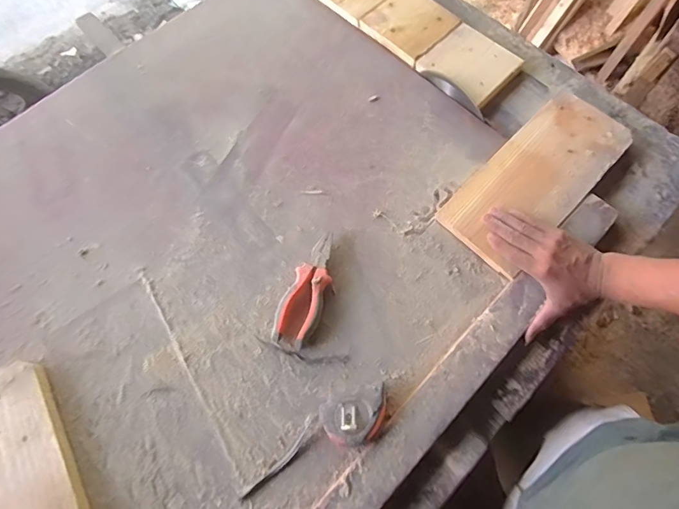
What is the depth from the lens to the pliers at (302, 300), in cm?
62.8
